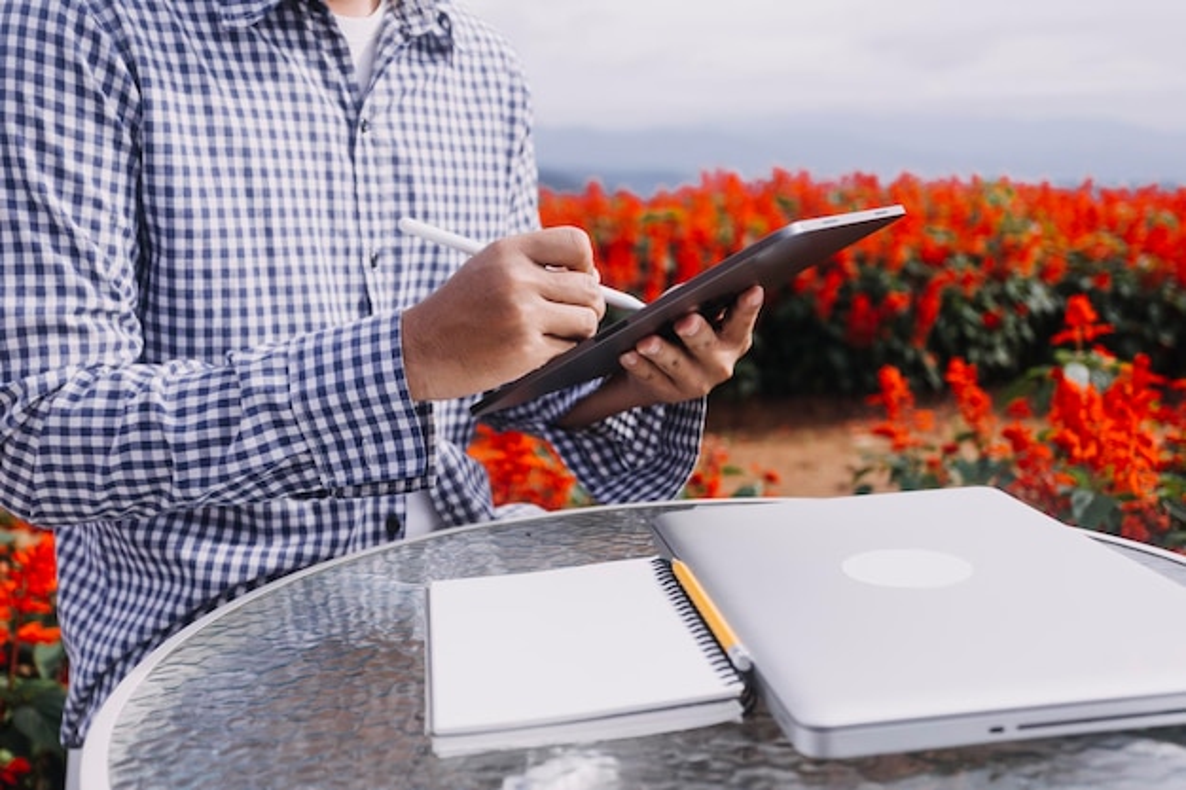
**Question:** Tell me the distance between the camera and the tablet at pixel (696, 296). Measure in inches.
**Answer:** From where the picture was taken, the tablet at pixel (696, 296) is about 39.5 inches away.

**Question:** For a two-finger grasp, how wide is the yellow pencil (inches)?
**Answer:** The span of the yellow pencil from edge to edge is 0.3 inches.

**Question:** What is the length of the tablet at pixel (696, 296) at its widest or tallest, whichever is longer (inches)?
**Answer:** End to end, the tablet at pixel (696, 296) spans about 10.0 inches.

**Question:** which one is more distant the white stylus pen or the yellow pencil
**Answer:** Comparing the white stylus pen with the yellow pencil, the object at greater depth is the white stylus pen.

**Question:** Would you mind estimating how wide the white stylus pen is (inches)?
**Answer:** A gripper closing on the white stylus pen needs an opening of about 0.3 inches.

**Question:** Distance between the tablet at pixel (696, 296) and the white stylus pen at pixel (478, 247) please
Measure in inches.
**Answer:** The real-world distance between the tablet at pixel (696, 296) and the white stylus pen at pixel (478, 247) is approximately 6.0 inches.

